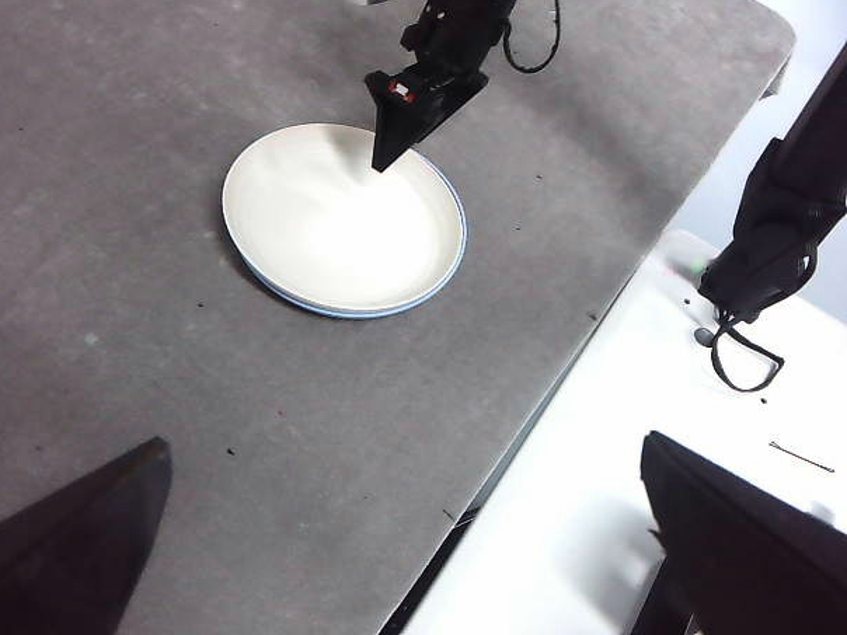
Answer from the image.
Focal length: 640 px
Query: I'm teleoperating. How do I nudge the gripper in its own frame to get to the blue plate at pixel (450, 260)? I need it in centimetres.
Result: 3.4 cm to the right, 8.6 cm down and 41.0 cm forward.
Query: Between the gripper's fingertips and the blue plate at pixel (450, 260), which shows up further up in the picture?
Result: The blue plate at pixel (450, 260).
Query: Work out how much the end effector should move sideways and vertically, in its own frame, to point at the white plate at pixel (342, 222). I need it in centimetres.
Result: 5.9 cm to the left and 6.1 cm down.
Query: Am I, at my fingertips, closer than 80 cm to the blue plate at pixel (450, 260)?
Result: Yes.
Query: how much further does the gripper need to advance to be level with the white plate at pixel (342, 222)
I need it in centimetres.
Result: 44.2 cm.
